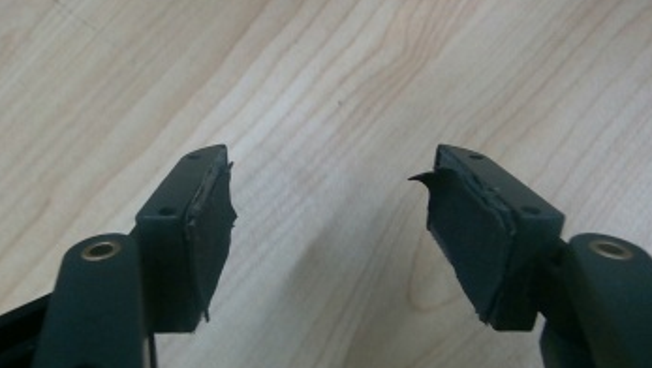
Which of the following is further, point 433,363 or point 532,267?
point 433,363

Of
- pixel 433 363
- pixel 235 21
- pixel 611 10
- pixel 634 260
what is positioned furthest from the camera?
pixel 235 21

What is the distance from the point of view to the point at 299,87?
0.150 metres

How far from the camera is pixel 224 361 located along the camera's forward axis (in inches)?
4.83

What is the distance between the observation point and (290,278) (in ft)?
0.419

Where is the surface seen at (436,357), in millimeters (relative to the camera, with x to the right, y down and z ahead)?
(31, 48, 115)

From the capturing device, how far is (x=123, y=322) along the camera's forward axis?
0.054 m

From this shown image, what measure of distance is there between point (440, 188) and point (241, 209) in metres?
0.068

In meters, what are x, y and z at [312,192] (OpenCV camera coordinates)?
(-0.005, 0.003, 0.136)

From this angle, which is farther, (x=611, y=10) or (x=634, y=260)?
(x=611, y=10)

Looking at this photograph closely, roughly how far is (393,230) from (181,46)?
11.6 cm

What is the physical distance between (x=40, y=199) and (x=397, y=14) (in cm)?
15.6

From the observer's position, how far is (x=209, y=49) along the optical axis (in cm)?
16.4

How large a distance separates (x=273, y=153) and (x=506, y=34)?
90 mm

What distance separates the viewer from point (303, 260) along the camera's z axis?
0.129m

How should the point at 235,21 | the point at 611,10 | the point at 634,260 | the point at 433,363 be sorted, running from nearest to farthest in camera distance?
the point at 634,260, the point at 433,363, the point at 611,10, the point at 235,21

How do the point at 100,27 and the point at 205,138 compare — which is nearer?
the point at 205,138

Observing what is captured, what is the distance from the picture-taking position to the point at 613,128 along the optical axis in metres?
0.127

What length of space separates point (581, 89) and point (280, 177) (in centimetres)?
10.0

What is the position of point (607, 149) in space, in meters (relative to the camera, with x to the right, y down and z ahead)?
(0.084, -0.010, 0.125)

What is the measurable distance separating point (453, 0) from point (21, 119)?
18.5 cm

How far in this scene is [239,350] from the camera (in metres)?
0.123

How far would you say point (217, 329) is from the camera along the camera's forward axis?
0.414ft
